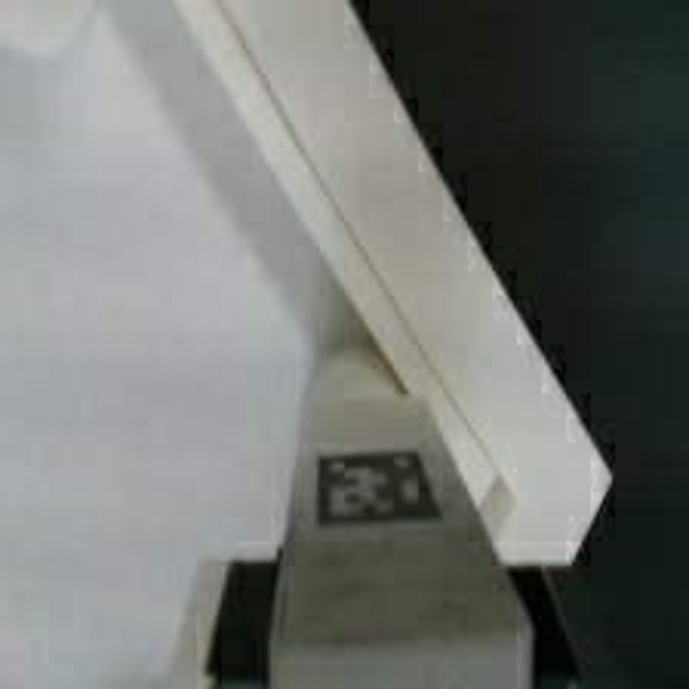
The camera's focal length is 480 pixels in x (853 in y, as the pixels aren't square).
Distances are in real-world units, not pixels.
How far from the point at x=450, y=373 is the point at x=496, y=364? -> 12 millimetres.
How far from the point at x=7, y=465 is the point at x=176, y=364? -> 50 millimetres.
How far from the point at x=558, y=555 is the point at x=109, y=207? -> 133 millimetres.
